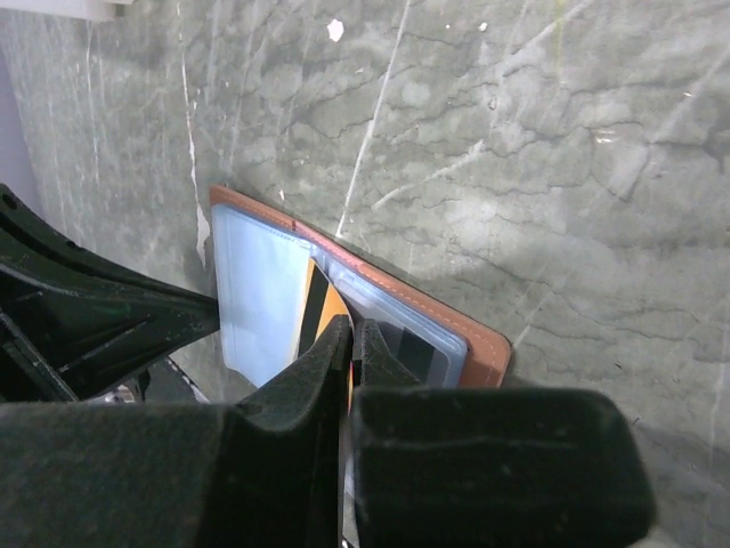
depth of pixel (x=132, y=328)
8.8 in.

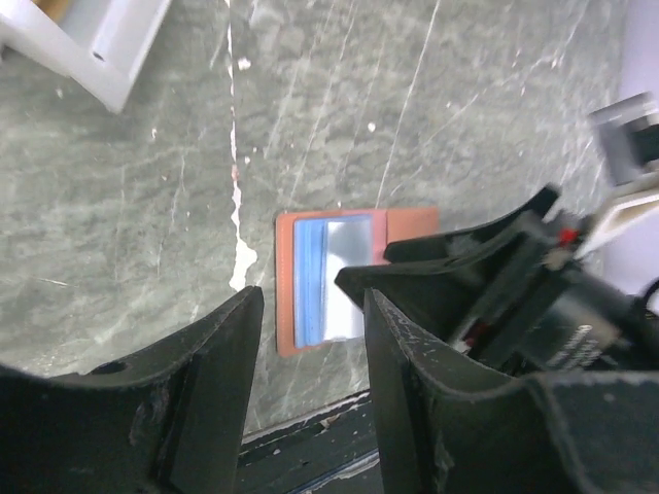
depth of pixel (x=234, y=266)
10.6 in.

